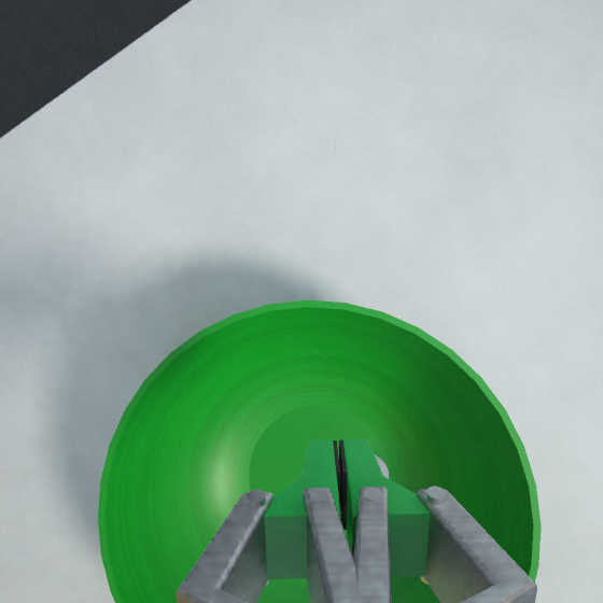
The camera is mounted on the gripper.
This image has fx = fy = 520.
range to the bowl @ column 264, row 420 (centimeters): 28.7
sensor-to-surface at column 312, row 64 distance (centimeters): 29.5
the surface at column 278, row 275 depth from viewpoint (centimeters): 29.3
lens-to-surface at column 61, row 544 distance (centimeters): 30.1
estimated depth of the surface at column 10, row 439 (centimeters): 30.6
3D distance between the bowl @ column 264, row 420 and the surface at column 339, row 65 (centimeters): 20.3
